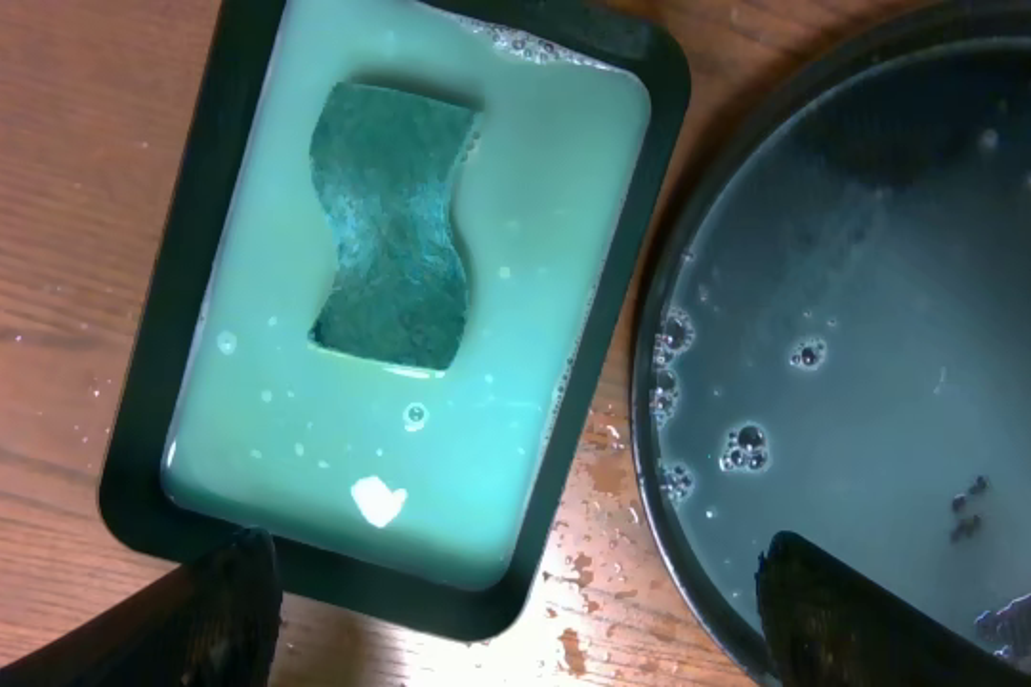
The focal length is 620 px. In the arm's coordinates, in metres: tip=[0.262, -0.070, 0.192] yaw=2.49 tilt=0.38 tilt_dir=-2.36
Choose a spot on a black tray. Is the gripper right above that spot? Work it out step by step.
Black tray: at (898, 287)
Spot straight below the gripper: (495, 383)
Error right in the picture ≈ 0.193 m
Error up in the picture ≈ 0.048 m
Picture right, in the arm's axes = (cos(yaw), sin(yaw)) = (cos(2.49), sin(2.49)) = (-0.795, 0.606)
Picture up, in the arm's axes = (-sin(yaw), cos(yaw)) = (-0.606, -0.795)
Move = error right × picture right + error up × picture up = 0.193 × (-0.795, 0.606) + 0.048 × (-0.606, -0.795) = (-0.183, 0.079) m
New position = tip + move = (0.262, -0.070) + (-0.183, 0.079) = (0.079, 0.009) m
Length of the move = √((-0.183)² + 0.079²) = 0.199 m
Lined up (within 0.02 m)? 0.199 ≥ 0.02, so no
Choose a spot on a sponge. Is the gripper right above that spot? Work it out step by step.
Sponge: at (392, 229)
Spot straight below the gripper: (495, 383)
Error right in the picture ≈ -0.044 m
Error up in the picture ≈ 0.069 m
Picture right, in the arm's axes = (cos(yaw), sin(yaw)) = (cos(2.49), sin(2.49)) = (-0.795, 0.606)
Picture up, in the arm's axes = (-sin(yaw), cos(yaw)) = (-0.606, -0.795)
Move = error right × picture right + error up × picture up = -0.044 × (-0.795, 0.606) + 0.069 × (-0.606, -0.795) = (-0.007, -0.082) m
New position = tip + move = (0.262, -0.070) + (-0.007, -0.082) = (0.255, -0.152) m
Length of the move = √((-0.007)² + (-0.082)²) = 0.082 m
Lined up (within 0.02 m)? 0.082 ≥ 0.02, so no
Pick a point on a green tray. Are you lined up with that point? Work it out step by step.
Green tray: at (186, 287)
Spot straight below the gripper: (495, 383)
Error right in the picture ≈ -0.137 m
Error up in the picture ≈ 0.044 m
Picture right, in the arm's axes = (cos(yaw), sin(yaw)) = (cos(2.49), sin(2.49)) = (-0.795, 0.606)
Picture up, in the arm's axes = (-sin(yaw), cos(yaw)) = (-0.606, -0.795)
Move = error right × picture right + error up × picture up = -0.137 × (-0.795, 0.606) + 0.044 × (-0.606, -0.795) = (0.082, -0.118) m
New position = tip + move = (0.262, -0.070) + (0.082, -0.118) = (0.344, -0.188) m
Length of the move = √(0.082² + (-0.118)²) = 0.144 m
Lined up (within 0.02 m)? 0.144 ≥ 0.02, so no
